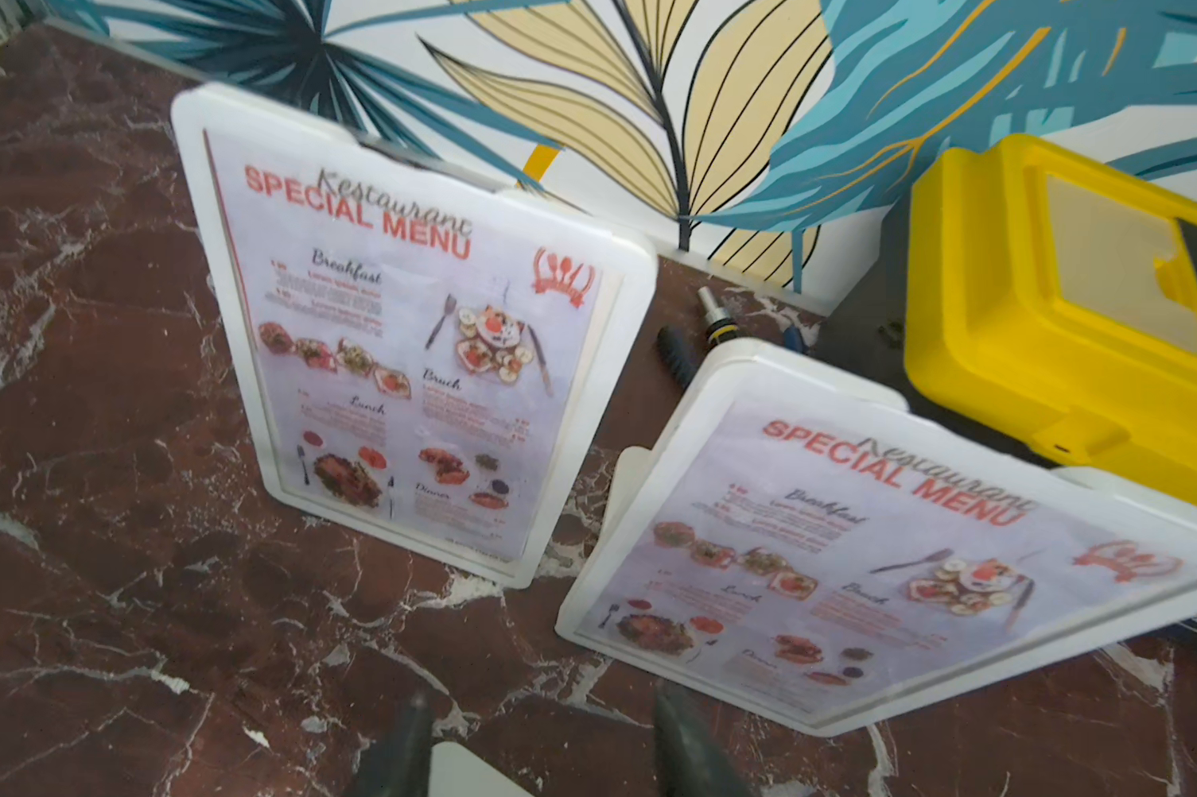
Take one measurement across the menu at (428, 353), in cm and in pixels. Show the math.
Real span: about 14.3 cm
Endpoints: (242, 299), (570, 395)
Span in pixels = sqrt((570 - 242)^2 + (395 - 299)^2) = 342 px
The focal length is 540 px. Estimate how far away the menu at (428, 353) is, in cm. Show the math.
Distance = focal length * real span / span in pixels = 540 * 14.3 / 342 = 22.6 cm
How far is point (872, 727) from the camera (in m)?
0.324
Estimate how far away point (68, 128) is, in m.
0.440
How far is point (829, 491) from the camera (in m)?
0.179
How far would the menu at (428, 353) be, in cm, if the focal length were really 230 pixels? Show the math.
Distance = focal length * real span / span in pixels = 230 * 14.3 / 342 = 9.6 cm
